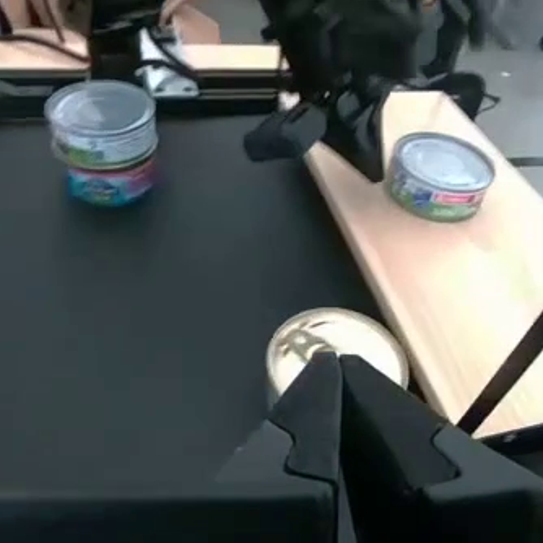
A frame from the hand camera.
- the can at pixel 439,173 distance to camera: 16.6 in
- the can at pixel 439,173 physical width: 3.1 in
